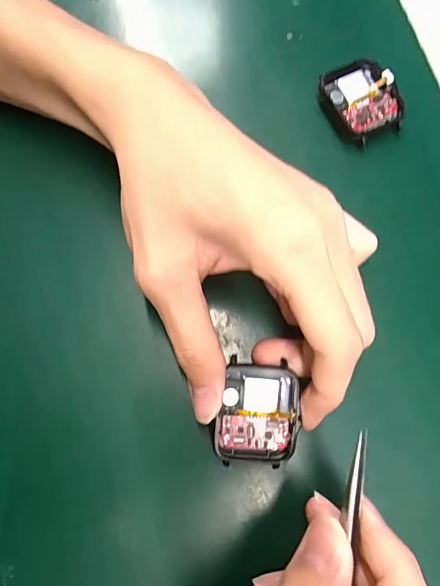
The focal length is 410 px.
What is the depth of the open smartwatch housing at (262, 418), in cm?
18.6
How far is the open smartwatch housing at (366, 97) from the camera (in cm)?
22.7
